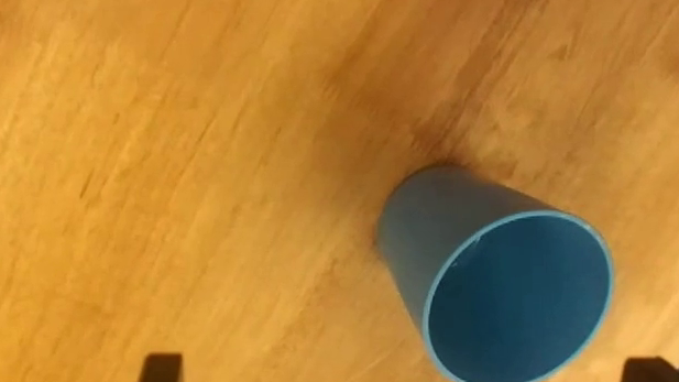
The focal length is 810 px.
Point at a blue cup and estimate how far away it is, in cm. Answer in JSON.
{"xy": [499, 263], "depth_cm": 36.9}
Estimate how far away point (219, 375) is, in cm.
39.6
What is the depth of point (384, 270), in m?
0.386
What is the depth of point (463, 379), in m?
0.314
